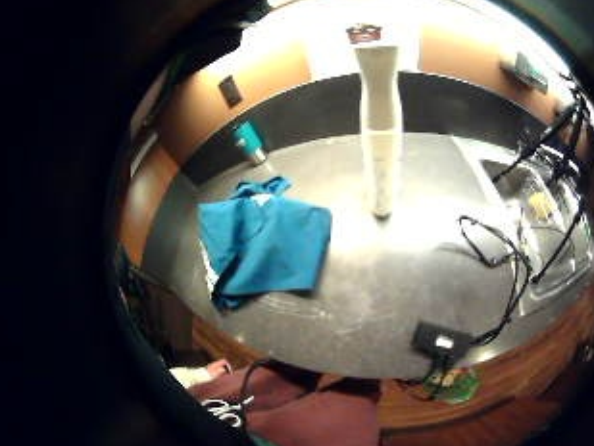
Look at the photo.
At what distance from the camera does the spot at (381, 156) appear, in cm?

16.7

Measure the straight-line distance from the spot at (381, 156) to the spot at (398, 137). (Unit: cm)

3.4

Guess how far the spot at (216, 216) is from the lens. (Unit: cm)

37.8

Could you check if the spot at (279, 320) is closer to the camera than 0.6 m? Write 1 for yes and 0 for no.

1

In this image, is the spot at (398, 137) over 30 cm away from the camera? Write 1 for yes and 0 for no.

0

